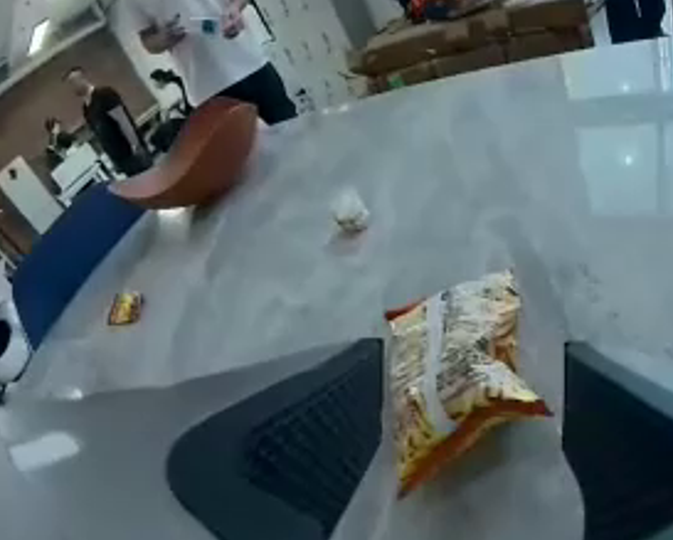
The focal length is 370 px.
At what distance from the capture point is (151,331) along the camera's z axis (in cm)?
41.2

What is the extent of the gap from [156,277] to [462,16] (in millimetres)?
1723

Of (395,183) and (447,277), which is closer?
(447,277)

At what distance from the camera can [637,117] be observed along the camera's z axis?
0.21 metres

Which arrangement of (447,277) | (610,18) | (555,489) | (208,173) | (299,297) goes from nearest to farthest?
(555,489) < (447,277) < (299,297) < (208,173) < (610,18)

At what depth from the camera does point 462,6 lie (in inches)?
58.61

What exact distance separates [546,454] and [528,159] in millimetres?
216

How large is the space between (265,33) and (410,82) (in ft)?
8.34

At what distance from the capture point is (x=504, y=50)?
4.685 ft

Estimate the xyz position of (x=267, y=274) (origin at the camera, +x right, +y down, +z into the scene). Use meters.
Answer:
(-0.061, 0.005, 0.356)

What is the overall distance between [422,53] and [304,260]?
1.75 m

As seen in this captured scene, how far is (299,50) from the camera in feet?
10.61

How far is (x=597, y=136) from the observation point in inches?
9.01

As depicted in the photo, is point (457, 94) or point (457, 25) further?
point (457, 25)

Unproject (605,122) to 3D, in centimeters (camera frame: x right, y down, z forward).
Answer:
(21.5, -11.5, 23.3)

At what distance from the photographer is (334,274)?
0.30 m

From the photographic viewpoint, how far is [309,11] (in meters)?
2.80

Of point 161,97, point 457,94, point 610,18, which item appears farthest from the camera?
point 161,97

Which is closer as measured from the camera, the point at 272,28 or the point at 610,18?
the point at 610,18

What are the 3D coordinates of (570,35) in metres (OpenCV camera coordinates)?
(0.986, -1.022, 1.198)

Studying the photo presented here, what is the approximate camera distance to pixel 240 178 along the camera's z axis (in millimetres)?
565

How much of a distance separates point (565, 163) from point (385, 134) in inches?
9.20

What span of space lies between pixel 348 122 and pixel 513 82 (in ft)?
0.79
